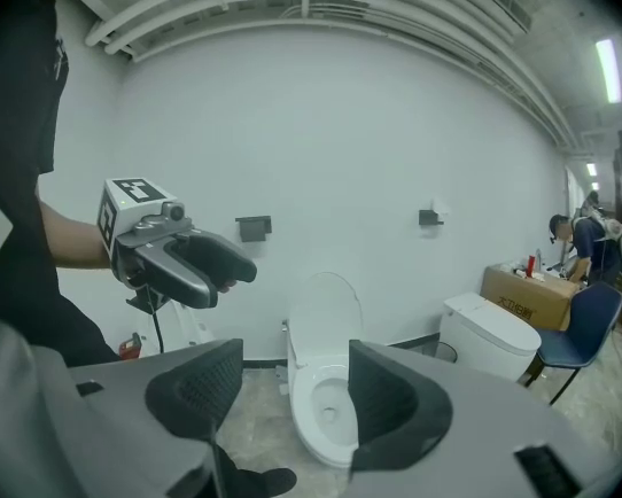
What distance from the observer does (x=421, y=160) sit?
98.5cm

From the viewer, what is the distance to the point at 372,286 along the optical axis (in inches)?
42.82

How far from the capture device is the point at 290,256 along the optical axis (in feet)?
3.276

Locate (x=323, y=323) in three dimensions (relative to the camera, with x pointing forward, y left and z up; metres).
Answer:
(0.767, -0.060, -0.344)

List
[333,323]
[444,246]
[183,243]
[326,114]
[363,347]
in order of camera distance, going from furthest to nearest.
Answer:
[444,246] → [326,114] → [333,323] → [183,243] → [363,347]

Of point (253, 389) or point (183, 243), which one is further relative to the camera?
point (253, 389)

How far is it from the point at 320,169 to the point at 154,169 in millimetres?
1057

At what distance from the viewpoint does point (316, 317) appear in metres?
0.765

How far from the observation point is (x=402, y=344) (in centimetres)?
121.0

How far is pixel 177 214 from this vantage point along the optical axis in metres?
0.174

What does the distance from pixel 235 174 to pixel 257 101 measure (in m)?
0.474

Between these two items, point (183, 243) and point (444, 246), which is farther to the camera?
point (444, 246)

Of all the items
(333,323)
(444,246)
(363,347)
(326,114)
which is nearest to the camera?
(363,347)

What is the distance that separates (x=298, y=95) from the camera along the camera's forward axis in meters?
0.838

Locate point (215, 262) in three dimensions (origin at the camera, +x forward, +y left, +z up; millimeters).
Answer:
(191, 116, -16)

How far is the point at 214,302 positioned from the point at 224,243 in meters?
0.094

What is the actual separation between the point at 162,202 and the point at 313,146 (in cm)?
93.4

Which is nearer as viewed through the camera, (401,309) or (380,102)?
(380,102)

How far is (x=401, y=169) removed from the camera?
3.221 ft

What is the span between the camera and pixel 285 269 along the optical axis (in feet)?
3.304

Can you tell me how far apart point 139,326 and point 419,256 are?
1715mm

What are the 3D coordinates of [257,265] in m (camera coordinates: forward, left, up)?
(0.985, 0.315, -0.098)

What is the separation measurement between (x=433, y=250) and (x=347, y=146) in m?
0.900
